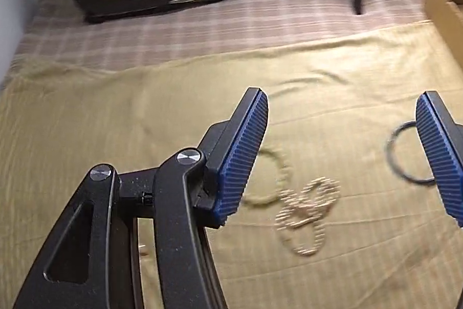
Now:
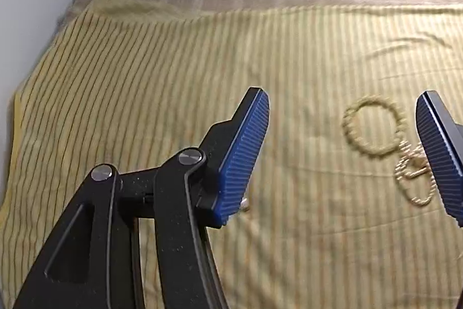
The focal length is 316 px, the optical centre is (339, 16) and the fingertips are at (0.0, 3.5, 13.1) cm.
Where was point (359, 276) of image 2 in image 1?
out of view
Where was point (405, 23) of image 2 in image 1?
[299, 63]
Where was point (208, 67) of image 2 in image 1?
[110, 125]
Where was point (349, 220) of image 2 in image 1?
[232, 268]
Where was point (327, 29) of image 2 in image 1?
[215, 79]
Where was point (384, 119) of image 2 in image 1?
[268, 168]
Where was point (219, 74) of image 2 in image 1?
[119, 131]
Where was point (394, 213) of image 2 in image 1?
[278, 263]
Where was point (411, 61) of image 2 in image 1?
[301, 103]
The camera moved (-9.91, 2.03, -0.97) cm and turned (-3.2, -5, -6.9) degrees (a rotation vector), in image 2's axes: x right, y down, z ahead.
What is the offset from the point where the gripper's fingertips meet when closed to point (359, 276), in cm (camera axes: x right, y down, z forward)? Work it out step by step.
Match in image 1: out of view, so can't triangulate
Depth by eye ≈ 17.7 cm
Right of the camera ≈ 1.5 cm
Down from the camera ≈ 19.6 cm
From the fingertips = (right, down, depth) − fingertips = (1.5, 19.6, 17.7) − (0.0, 3.5, 13.1) = (1.5, 16.1, 4.6) cm
Between the fingers? no
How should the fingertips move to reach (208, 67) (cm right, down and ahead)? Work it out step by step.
Match in image 1: (110, 125)
Lens distortion: too large to triangulate
Depth by eye ≈ 28.6 cm
Right of the camera ≈ -12.7 cm
Down from the camera ≈ 5.0 cm
From the fingertips = (right, down, depth) − fingertips = (-12.7, 5.0, 28.6) − (0.0, 3.5, 13.1) = (-12.7, 1.5, 15.5) cm
Between the fingers? no
